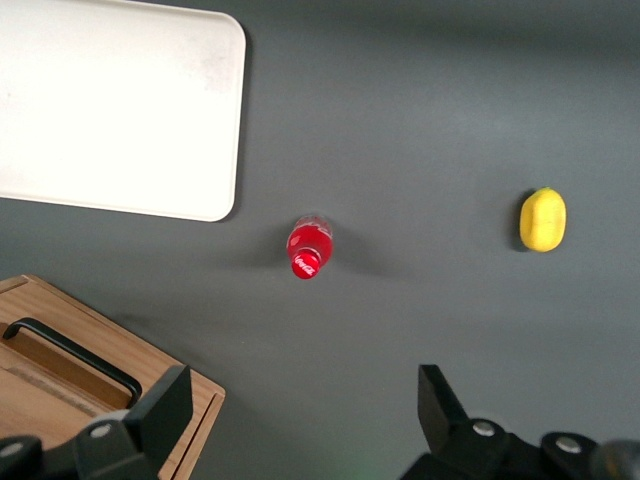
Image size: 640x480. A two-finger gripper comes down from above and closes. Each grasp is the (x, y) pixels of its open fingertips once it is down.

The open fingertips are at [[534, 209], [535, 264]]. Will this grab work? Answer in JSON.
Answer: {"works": false, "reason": "finger_hits_object"}

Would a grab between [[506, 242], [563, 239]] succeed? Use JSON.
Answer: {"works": true}

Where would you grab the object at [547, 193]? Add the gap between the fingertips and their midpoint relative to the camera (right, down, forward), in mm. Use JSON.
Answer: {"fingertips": [[509, 207], [569, 212]], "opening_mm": 85, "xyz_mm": [294, -42, 526]}

